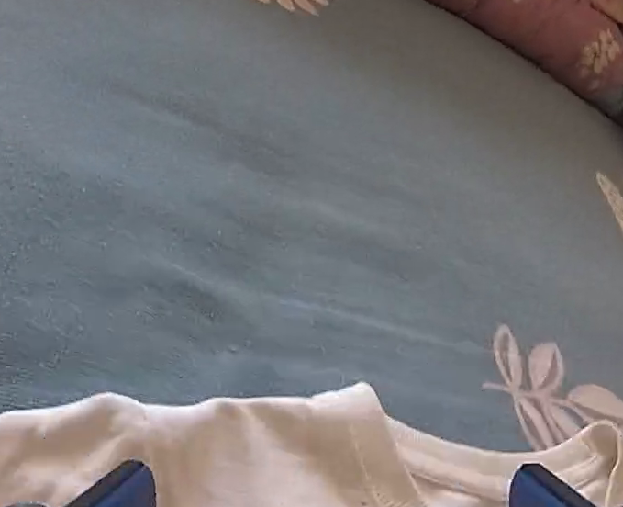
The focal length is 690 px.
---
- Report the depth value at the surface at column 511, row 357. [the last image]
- 13.1 inches
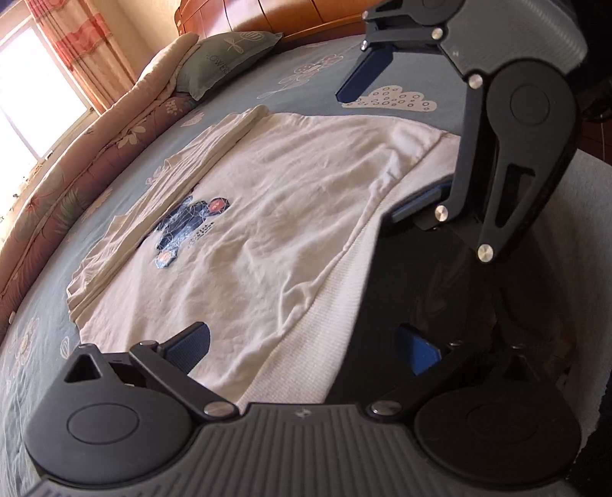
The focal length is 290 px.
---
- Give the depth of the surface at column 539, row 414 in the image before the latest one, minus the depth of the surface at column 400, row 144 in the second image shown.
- 3.1 inches
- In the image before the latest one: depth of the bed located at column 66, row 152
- 10.3 inches
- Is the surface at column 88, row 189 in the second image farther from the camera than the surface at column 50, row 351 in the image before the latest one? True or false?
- true
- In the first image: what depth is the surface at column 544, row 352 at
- 13.8 inches
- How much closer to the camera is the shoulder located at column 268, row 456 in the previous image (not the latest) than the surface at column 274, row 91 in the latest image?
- 12.6 inches
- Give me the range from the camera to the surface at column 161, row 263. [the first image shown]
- 9.9 inches
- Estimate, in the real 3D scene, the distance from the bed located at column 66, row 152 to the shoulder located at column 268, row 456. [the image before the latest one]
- 5.6 inches
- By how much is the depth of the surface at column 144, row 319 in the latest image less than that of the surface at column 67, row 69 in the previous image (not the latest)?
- 2.6 inches
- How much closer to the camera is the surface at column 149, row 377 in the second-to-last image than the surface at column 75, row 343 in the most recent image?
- 2.3 inches
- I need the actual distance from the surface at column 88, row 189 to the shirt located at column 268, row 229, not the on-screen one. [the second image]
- 36.5 inches
